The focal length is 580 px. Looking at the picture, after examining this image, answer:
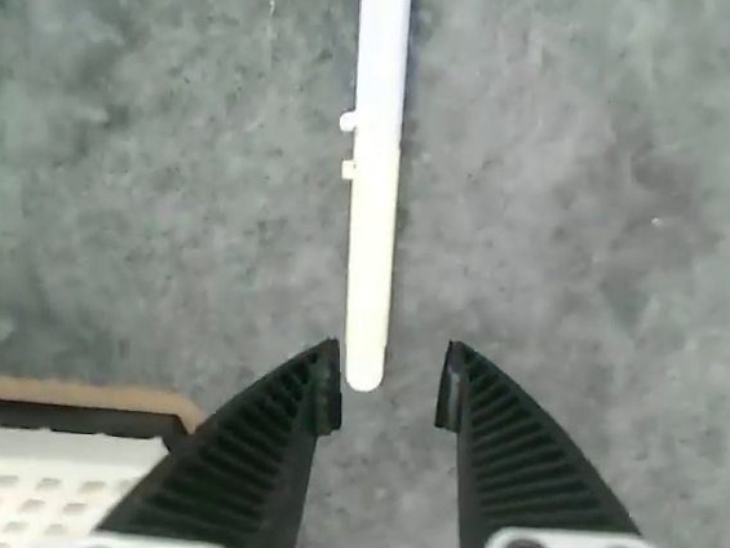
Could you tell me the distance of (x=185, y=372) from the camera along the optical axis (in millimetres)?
179

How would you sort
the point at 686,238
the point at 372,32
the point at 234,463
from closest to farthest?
the point at 234,463 < the point at 372,32 < the point at 686,238

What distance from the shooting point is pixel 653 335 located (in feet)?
0.598

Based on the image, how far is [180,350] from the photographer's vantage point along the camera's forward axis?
0.177 m

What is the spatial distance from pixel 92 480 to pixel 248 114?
0.361 ft

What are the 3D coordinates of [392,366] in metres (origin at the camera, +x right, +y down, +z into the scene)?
(0.008, 0.029, 0.181)

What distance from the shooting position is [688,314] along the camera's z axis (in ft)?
0.592

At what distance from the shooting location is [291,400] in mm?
113

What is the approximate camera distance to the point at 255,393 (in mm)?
112

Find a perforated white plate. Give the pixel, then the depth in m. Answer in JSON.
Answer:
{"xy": [32, 476], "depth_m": 0.165}

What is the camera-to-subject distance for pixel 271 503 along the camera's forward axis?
8.9cm

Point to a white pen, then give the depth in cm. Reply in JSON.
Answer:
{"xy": [380, 167], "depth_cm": 15.4}

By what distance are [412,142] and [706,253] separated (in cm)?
9.7

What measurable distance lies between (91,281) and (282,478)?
10.3 cm

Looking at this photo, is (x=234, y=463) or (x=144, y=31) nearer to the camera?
(x=234, y=463)

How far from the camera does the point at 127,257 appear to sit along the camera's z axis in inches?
6.60

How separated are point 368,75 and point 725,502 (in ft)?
0.630

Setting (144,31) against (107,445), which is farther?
(107,445)

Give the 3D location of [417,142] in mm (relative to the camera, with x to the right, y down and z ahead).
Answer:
(15, -37, 161)
